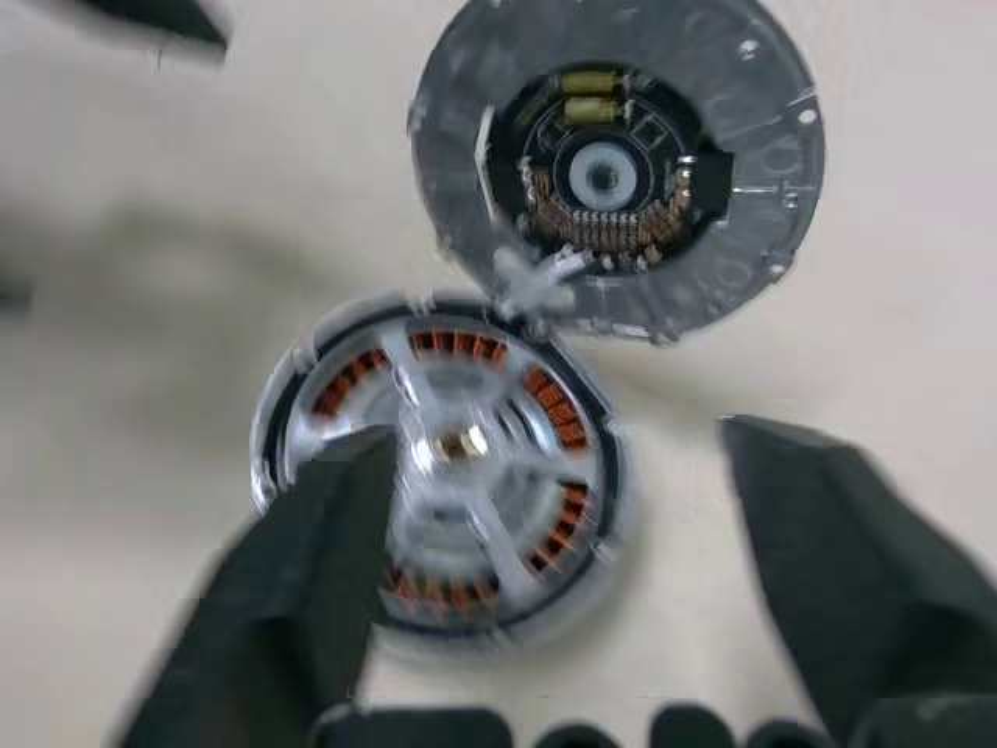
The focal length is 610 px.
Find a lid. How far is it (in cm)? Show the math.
Position in the image: (620, 156)
Endpoints: (416, 172), (821, 172)
Size in the image = 821 - 416 = 405 px
Actual size ≈ 9.0 cm
Depth = focal length * actual size / size in the image = 610 * 9.0 / 405 = 13.6 cm
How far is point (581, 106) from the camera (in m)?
0.131
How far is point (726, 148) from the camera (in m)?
0.125
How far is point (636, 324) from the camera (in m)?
0.159
